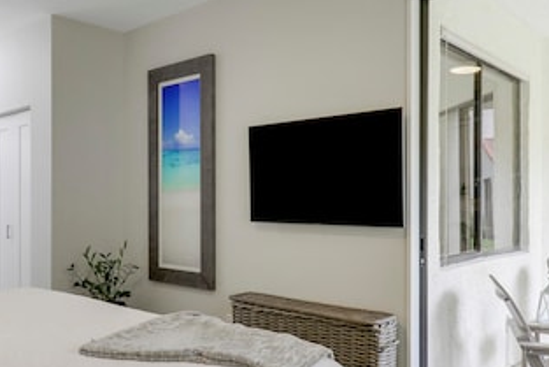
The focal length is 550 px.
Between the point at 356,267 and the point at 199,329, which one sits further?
the point at 356,267

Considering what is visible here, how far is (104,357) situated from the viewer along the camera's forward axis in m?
1.53

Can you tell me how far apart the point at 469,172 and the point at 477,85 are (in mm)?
597

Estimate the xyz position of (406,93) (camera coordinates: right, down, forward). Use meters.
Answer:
(0.70, -0.47, 3.05)

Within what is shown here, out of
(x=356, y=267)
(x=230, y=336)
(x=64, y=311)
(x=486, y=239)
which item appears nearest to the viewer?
(x=230, y=336)

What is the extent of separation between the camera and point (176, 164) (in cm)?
426

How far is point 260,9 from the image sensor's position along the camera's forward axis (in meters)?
3.75

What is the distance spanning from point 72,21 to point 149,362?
3613 millimetres

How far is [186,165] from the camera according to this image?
419 cm

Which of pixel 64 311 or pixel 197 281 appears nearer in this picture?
pixel 64 311

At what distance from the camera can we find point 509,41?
4.12 m

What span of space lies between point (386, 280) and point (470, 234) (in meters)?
0.89

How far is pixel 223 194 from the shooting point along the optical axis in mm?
3916

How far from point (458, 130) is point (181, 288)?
7.46 ft

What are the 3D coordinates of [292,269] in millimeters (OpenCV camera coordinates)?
(103, 557, 3491)

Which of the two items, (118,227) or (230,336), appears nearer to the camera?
(230,336)

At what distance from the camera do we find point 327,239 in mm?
3341

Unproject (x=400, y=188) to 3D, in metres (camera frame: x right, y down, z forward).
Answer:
(0.67, 0.04, 3.02)

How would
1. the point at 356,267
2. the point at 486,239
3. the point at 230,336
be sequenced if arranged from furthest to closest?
the point at 486,239, the point at 356,267, the point at 230,336

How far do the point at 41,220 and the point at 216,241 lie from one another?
4.82 ft

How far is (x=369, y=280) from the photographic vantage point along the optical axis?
314cm

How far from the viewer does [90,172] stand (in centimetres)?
438

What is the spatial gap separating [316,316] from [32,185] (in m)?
2.67
